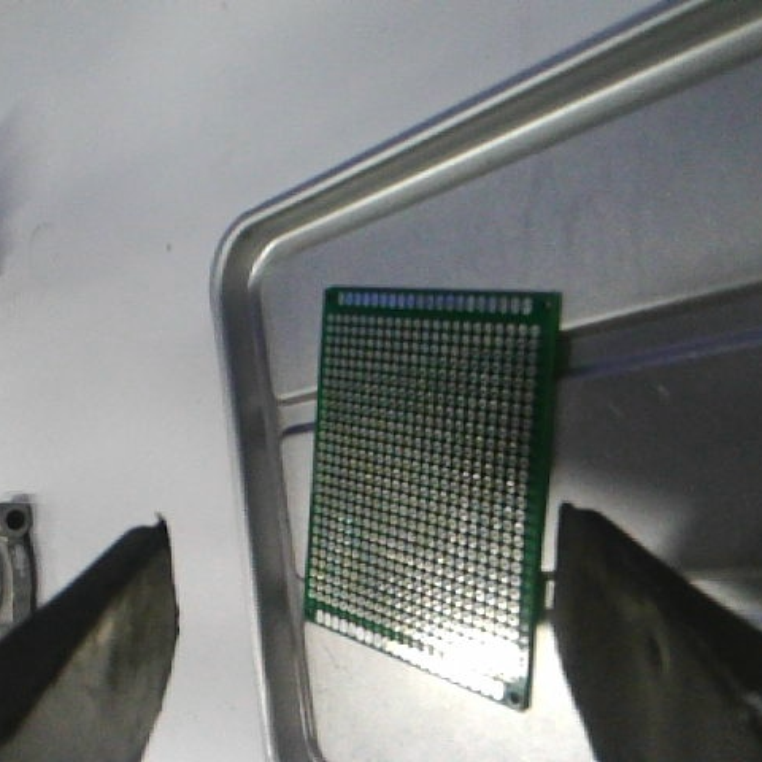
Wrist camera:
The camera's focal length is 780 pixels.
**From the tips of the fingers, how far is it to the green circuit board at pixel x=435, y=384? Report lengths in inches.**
About 2.2 inches

